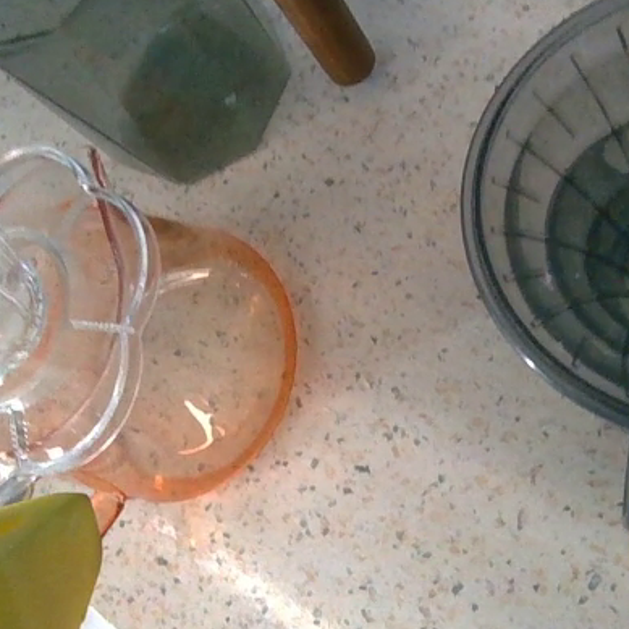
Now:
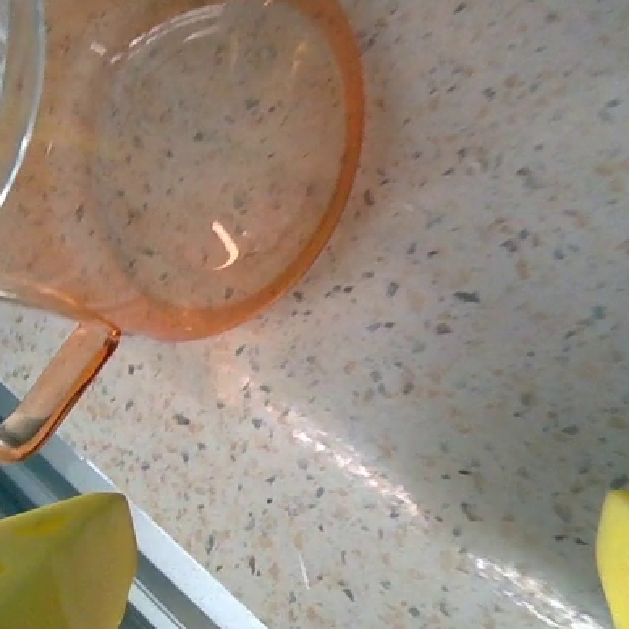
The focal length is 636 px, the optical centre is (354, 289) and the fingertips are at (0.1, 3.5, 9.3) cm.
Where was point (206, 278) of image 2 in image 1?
[185, 457]
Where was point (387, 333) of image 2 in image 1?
[311, 493]
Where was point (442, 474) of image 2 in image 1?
[348, 590]
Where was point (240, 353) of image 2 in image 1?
[208, 509]
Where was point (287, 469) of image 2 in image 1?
[241, 594]
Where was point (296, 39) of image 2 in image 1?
[252, 293]
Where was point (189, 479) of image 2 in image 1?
[166, 607]
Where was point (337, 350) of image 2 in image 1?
[277, 505]
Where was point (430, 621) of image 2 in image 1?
out of view
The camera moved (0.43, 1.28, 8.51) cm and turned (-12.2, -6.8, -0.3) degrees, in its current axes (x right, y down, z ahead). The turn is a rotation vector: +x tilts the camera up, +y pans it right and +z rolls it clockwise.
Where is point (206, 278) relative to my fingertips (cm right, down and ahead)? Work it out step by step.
Match in image 1: (185, 457)
Lens distortion: small
Without the rotation = (185, 457) rotated by (12.2, 6.8, 0.3) degrees = (267, 315)
Disparity in x = 267 - 206 = 61 px
Pixels from centre = 267 - 354 = -87 px
Depth = (focal length * move right - pixels from centre * move ahead) / disparity = (636 * 0.43 - (-87) * 8.51) / 61 = (273.48 - (-740.37)) / 61 = 1013.85 / 61 = 16.6 cm
Right of the camera = (x - centre x) * depth / focal length = (206 - 354) * 16.6 / 636 = -3.9 cm
Down from the camera = (y - centre y) * depth / focal length = (278 - 289) * 16.6 / 636 = -0.3 cm
Offset = (right, down, depth) - fingertips = (-3.9, -0.3, 16.6) - (0.1, 3.5, 9.3) = (-4.0, -3.8, 7.3) cm
If I closed now, would that point be between the fingertips? no
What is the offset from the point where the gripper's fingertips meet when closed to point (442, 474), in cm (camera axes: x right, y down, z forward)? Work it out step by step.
Match in image 1: (348, 590)
Lens distortion: small
Without the rotation = (348, 590) rotated by (12.2, 6.8, 0.3) degrees = (421, 439)
Disparity in y = 439 - 474 = -35 px
Pixels from centre = 439 - 289 = 150 px
Depth = (focal length * move down - pixels from centre * move ahead) / disparity = (636 * 1.28 - 150 * 8.51) / (-35) = (814.08 - 1276.5) / (-35) = -462.42 / (-35) = 13.2 cm
Right of the camera = (x - centre x) * depth / focal length = (442 - 354) * 13.2 / 636 = 1.8 cm
Down from the camera = (y - centre y) * depth / focal length = (474 - 289) * 13.2 / 636 = 3.8 cm
Offset = (right, down, depth) - fingertips = (1.8, 3.8, 13.2) - (0.1, 3.5, 9.3) = (1.7, 0.3, 3.9) cm
If I closed now, would that point be between the fingertips? no
